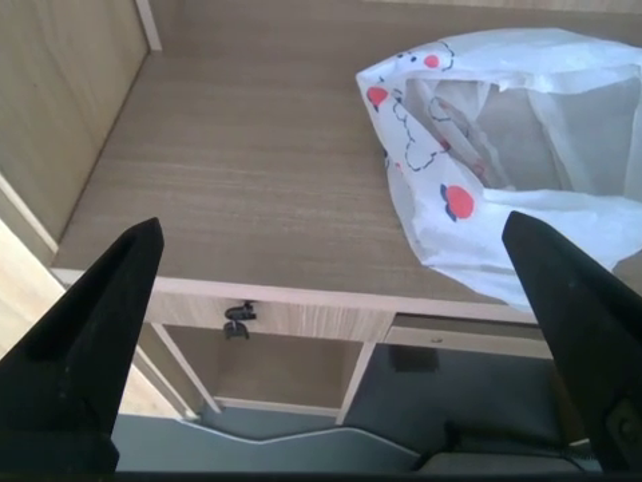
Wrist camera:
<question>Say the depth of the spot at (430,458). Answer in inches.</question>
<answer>37.9in</answer>
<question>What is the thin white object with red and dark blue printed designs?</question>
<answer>A plastic bag</answer>
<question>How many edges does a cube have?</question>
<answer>A cube has twelve edges.</answer>
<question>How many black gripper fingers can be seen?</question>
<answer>Two</answer>
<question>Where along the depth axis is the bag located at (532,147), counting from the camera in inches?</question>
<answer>18.7in</answer>
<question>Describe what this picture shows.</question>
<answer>An open white plastic bag with a printed pattern lies on a wooden desk, seen between two black gripper fingers, with a drawer, an open compartment and a grey floor below.</answer>
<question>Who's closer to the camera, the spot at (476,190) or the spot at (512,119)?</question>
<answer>the spot at (476,190)</answer>
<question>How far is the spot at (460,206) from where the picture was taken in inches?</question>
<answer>12.8in</answer>
